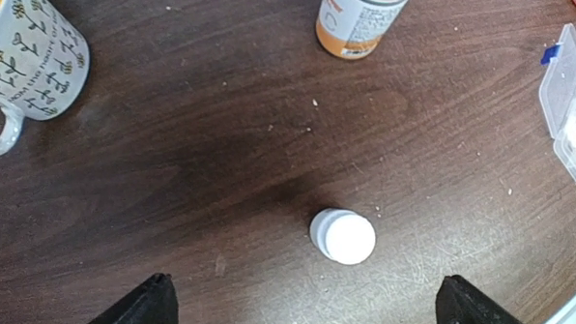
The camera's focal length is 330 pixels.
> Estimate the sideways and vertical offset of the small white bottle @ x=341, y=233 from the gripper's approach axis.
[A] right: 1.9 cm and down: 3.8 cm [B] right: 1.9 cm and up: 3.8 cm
A
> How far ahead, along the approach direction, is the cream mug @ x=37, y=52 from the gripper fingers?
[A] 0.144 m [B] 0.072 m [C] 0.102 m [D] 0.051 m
C
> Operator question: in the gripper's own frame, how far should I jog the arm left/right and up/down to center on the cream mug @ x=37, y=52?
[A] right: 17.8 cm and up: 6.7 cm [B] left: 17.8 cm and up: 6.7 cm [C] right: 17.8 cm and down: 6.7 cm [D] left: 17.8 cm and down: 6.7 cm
B
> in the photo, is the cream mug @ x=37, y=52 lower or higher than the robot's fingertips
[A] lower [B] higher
B
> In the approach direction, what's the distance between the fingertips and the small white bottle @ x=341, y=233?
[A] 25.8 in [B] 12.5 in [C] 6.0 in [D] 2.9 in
D
